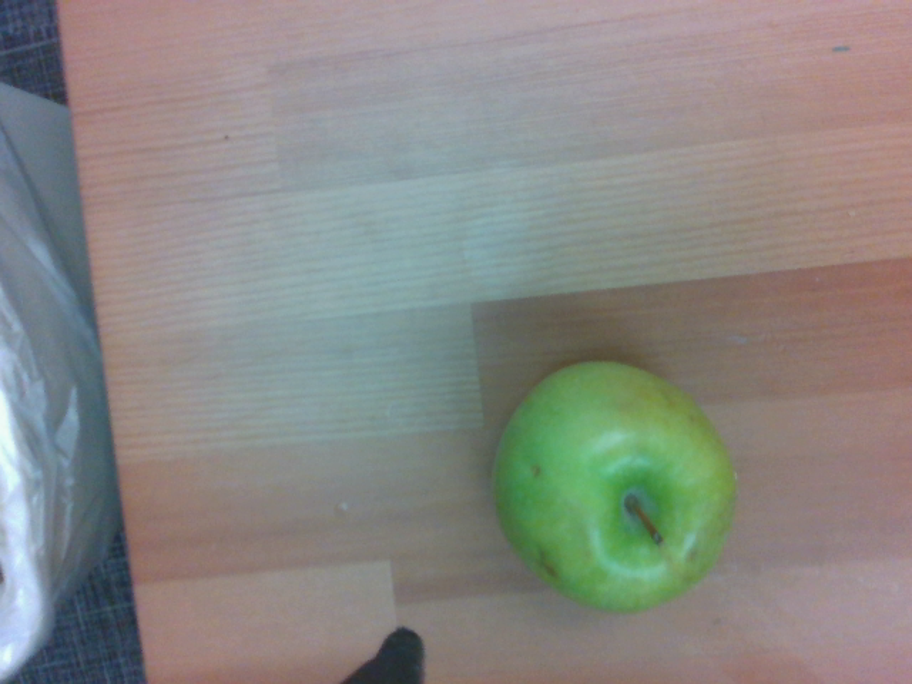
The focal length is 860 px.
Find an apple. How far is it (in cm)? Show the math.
Location: (616, 490)
Edge pixels: (505, 432), (724, 542)
Size in the image = sqrt((724 - 505)**2 + (542 - 432)**2) = 245 px
Physical size ~ 7.0 cm
Distance = focal length * physical size / size in the image = 860 * 7.0 / 245 = 24.6 cm
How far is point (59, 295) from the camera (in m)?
0.445
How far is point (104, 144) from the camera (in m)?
0.296
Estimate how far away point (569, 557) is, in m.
0.241
